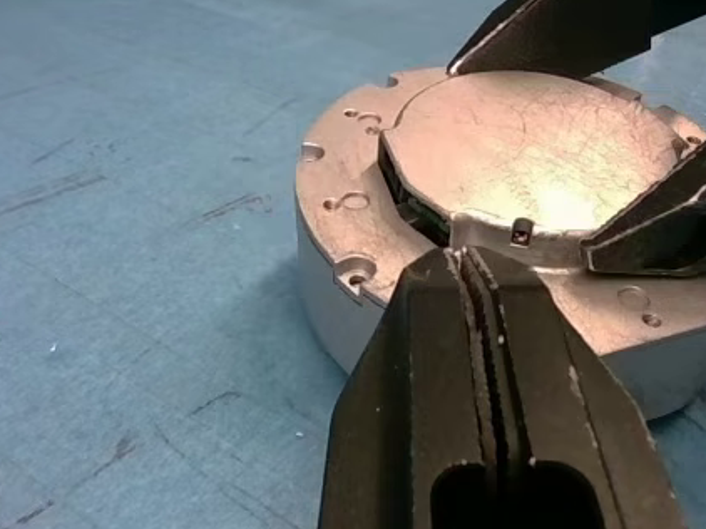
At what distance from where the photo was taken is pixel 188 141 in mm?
209

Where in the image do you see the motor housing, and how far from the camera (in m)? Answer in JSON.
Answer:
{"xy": [372, 236], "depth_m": 0.118}

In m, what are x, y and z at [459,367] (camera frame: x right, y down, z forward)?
(0.011, 0.011, 0.069)

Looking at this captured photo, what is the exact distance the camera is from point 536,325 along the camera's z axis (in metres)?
0.074

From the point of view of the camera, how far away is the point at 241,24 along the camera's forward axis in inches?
11.69

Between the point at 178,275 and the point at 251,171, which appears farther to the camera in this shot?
the point at 251,171

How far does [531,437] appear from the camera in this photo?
0.062 m

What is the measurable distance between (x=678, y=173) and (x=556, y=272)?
0.025 metres

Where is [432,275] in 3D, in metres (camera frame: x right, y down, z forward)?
(0.011, 0.001, 0.088)

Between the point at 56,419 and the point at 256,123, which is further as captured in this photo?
the point at 256,123

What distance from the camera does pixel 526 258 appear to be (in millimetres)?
110

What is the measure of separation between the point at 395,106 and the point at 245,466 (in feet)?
0.267

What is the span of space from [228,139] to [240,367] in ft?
0.321

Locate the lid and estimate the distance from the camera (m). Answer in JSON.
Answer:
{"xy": [537, 151], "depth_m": 0.124}

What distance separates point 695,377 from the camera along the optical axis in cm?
11.6

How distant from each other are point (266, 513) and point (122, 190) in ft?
0.356

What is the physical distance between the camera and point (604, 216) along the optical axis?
0.362 ft

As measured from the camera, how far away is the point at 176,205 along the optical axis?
0.593 ft

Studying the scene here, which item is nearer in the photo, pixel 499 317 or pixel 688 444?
pixel 499 317
